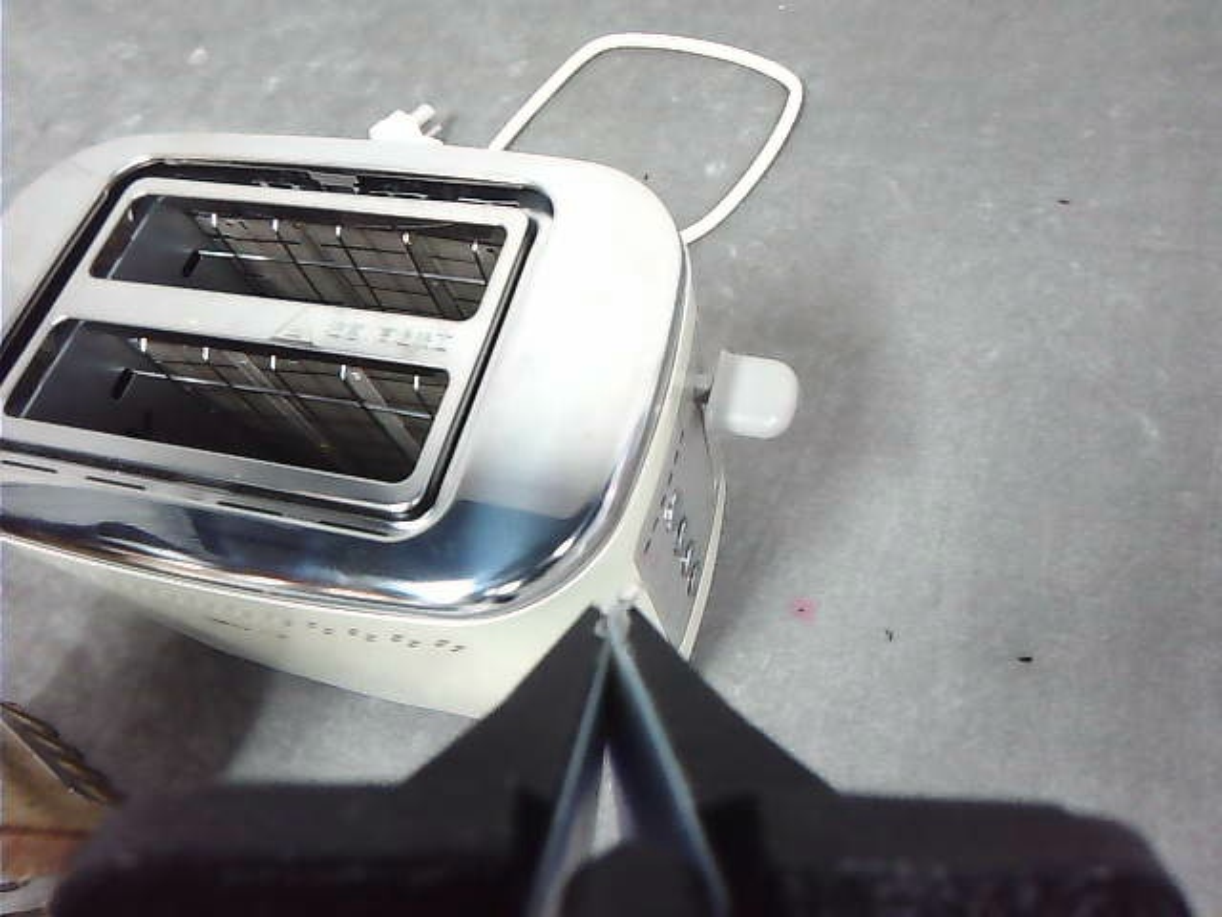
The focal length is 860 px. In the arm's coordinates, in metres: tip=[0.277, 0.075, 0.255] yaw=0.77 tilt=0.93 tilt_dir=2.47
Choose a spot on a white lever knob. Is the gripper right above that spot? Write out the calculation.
White lever knob: pixel (753, 400)
Where the gripper would land: (723, 841)
Error right in the image ≈ 0.023 m
Error up in the image ≈ 0.113 m
Image right, in the arm's axes = (cos(yaw), sin(yaw)) = (cos(0.77), sin(0.77)) = (0.718, 0.696)
Image up, in the arm's axes = (-sin(yaw), cos(yaw)) = (-0.696, 0.718)
Move = error right * image right + error up * image up = 0.023 * (0.718, 0.696) + 0.113 * (-0.696, 0.718) = (-0.062, 0.097) m
New position = tip + move = (0.277, 0.075) + (-0.062, 0.097) = (0.215, 0.172) m
Length of the move = sqrt((-0.062)^2 + 0.097^2) = 0.115 m
Lined up (within 0.02 m)? 0.115 >= 0.02, so no
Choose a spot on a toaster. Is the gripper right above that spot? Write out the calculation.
Toaster: pixel (363, 405)
Where the gripper would land: (723, 841)
Error right in the image ≈ -0.102 m
Error up in the image ≈ 0.112 m
Image right, in the arm's axes = (cos(yaw), sin(yaw)) = (cos(0.77), sin(0.77)) = (0.718, 0.696)
Image up, in the arm's axes = (-sin(yaw), cos(yaw)) = (-0.696, 0.718)
Move = error right * image right + error up * image up = -0.102 * (0.718, 0.696) + 0.112 * (-0.696, 0.718) = (-0.151, 0.009) m
New position = tip + move = (0.277, 0.075) + (-0.151, 0.009) = (0.126, 0.084) m
Length of the move = sqrt((-0.151)^2 + 0.009^2) = 0.151 m
Lined up (within 0.02 m)? 0.151 >= 0.02, so no
